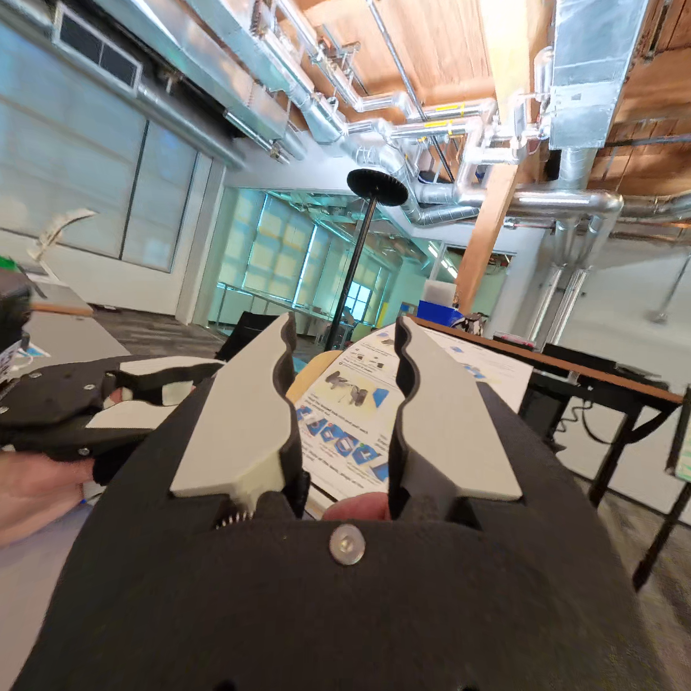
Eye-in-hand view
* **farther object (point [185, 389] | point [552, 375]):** Point [552, 375]
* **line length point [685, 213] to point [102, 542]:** 3.77 m
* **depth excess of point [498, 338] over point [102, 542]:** 1.36 m
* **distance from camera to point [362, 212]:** 4.91 m
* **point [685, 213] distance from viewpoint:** 2.34 m
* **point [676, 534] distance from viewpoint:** 2.81 m
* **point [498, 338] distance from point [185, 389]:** 1.46 m
